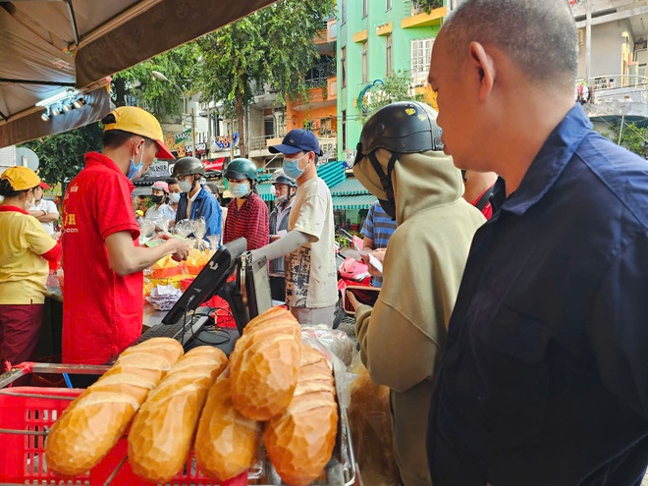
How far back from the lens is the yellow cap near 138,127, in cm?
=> 183.5 cm
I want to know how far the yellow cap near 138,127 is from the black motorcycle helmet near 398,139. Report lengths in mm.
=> 917 mm
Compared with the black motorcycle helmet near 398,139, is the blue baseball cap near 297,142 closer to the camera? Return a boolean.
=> false
